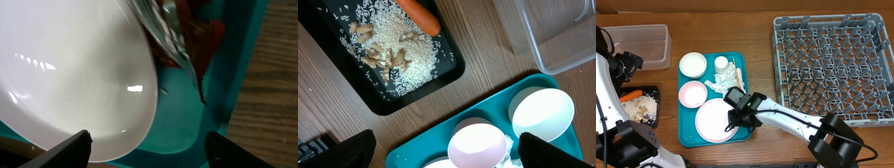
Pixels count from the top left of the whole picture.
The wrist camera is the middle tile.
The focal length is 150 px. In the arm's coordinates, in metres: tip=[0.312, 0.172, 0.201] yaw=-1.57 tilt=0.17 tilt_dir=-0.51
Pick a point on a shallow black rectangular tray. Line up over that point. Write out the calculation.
Shallow black rectangular tray: pixel (452, 65)
Where the gripper would land: (438, 68)
Offset right in the image ~ 0.026 m
Offset up in the image ~ 0.005 m
Image right, in the arm's axes = (cos(yaw), sin(yaw)) = (cos(-1.57), sin(-1.57)) = (0.001, -1.000)
Image up, in the arm's axes = (-sin(yaw), cos(yaw)) = (1.000, 0.001)
Move = offset right * image right + offset up * image up = 0.026 * (0.001, -1.000) + 0.005 * (1.000, 0.001) = (0.005, -0.026) m
Goal = tip + move = (0.312, 0.172) + (0.005, -0.026) = (0.317, 0.146) m
Length of the move = sqrt(0.005**2 + (-0.026)**2) = 0.026 m
Lined up already (within 0.02 m)? 0.026 >= 0.02, so no
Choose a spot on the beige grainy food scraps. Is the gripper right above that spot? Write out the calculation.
Beige grainy food scraps: pixel (387, 52)
Where the gripper would land: (438, 68)
Offset right in the image ~ -0.091 m
Offset up in the image ~ 0.032 m
Image right, in the arm's axes = (cos(yaw), sin(yaw)) = (cos(-1.57), sin(-1.57)) = (0.001, -1.000)
Image up, in the arm's axes = (-sin(yaw), cos(yaw)) = (1.000, 0.001)
Move = offset right * image right + offset up * image up = -0.091 * (0.001, -1.000) + 0.032 * (1.000, 0.001) = (0.032, 0.091) m
Goal = tip + move = (0.312, 0.172) + (0.032, 0.091) = (0.344, 0.263) m
Length of the move = sqrt(0.032**2 + 0.091**2) = 0.096 m
Lined up (within 0.02 m)? 0.096 >= 0.02, so no
